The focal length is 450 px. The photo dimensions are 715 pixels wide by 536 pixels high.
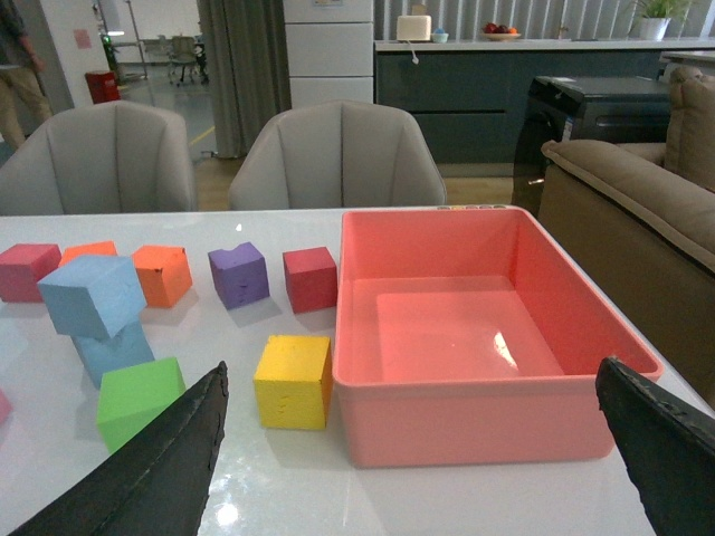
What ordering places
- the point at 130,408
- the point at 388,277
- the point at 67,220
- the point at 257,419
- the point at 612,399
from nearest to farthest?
1. the point at 612,399
2. the point at 130,408
3. the point at 257,419
4. the point at 388,277
5. the point at 67,220

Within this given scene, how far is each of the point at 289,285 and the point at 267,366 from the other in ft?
0.62

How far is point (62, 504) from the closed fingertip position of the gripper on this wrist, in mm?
64

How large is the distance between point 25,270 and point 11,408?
0.715ft

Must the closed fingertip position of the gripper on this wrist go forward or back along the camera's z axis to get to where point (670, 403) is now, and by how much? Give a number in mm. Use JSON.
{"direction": "back", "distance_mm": 20}

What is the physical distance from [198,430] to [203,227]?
31.19 inches

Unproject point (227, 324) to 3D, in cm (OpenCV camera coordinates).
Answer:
(-16.6, 6.5, 56.1)

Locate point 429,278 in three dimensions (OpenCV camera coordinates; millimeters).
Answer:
(101, 7, 636)

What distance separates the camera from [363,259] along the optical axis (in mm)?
626

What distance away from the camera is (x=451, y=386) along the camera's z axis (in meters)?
0.32

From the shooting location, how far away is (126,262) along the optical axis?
42.6cm

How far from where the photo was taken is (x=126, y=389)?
0.37 metres

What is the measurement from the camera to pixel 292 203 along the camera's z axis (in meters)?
1.09

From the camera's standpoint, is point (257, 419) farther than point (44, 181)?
No

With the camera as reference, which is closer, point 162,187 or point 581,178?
point 162,187

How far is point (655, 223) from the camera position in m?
1.11

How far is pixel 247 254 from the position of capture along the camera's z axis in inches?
23.13

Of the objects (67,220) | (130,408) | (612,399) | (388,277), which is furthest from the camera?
(67,220)

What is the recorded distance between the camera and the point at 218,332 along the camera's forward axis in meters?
0.55

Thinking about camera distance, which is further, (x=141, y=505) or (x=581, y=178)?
(x=581, y=178)

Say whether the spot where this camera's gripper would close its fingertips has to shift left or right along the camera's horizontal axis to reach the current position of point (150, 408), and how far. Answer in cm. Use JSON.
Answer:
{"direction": "left", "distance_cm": 17.4}

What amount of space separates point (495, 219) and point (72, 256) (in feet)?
1.87

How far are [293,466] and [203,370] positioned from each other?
0.547 ft

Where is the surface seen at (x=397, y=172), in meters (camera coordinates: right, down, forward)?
(0.090, -0.235, 1.036)

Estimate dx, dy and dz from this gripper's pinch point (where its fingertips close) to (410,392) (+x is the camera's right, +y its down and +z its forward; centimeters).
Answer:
(2.9, 6.3, 21.8)

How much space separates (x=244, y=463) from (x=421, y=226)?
14.49 inches

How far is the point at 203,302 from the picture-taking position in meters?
0.60
